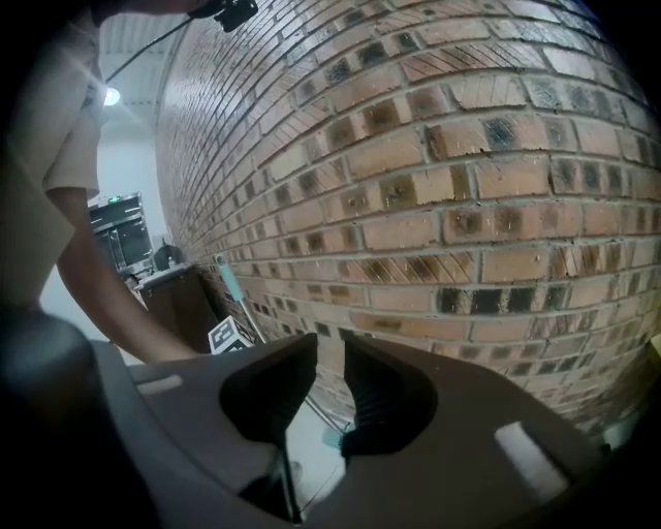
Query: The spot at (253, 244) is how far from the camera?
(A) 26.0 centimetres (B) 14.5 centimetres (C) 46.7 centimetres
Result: C
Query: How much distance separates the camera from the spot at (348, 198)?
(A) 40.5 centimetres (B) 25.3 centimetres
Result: B
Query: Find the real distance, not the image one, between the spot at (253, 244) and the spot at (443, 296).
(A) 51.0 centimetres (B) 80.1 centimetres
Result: A
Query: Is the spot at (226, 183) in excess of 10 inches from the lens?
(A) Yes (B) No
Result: A
